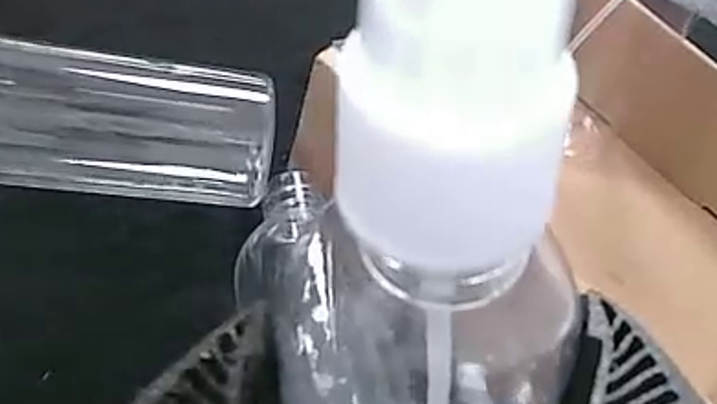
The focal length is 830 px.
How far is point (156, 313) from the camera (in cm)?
24.2
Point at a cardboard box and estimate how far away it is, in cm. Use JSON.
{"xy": [703, 213], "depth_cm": 34.7}
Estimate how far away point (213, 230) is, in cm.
26.6
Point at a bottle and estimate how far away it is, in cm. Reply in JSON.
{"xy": [0, 111], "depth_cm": 22.9}
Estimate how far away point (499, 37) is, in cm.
7.6
